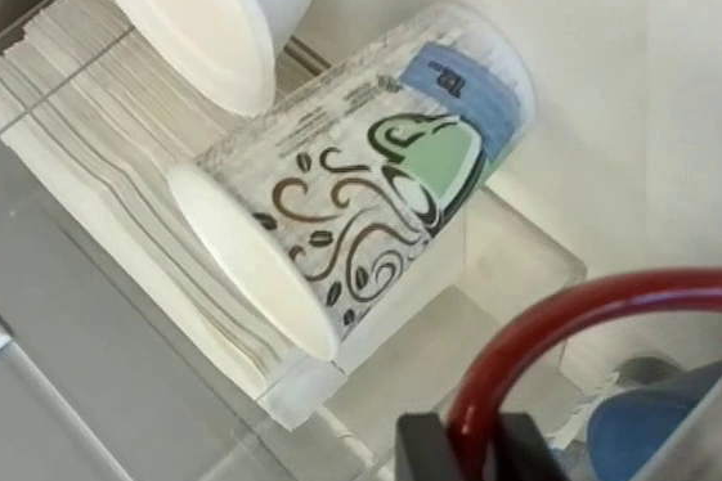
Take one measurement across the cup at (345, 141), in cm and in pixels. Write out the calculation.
Actual span: about 6.9 cm
Edge pixels: (294, 93), (441, 229)
Apparent span = sqrt((441 - 294)^2 + (229 - 93)^2) = 200 px
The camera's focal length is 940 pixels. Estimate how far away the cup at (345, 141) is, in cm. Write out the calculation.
Distance = focal length * actual span / apparent span = 940 * 6.9 / 200 = 32.4 cm
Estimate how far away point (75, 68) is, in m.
0.47
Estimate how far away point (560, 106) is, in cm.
32.0
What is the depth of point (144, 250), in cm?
43.9
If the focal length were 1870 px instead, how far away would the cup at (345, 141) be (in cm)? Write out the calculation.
Distance = focal length * actual span / apparent span = 1870 * 6.9 / 200 = 64.5 cm
